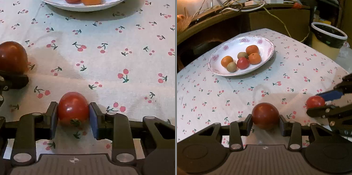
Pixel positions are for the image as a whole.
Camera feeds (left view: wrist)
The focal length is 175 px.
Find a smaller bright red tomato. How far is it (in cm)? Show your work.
Pixel: (73, 108)
Endpoints: (73, 91), (73, 126)
Span in the image = 126 - 91 = 35 px
True span ≈ 2.7 cm
Distance from the camera = focal length · true span / span in the image = 175 · 2.7 / 35 = 13.5 cm
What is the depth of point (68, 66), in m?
0.20
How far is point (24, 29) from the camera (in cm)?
24.4
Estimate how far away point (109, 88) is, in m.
0.18
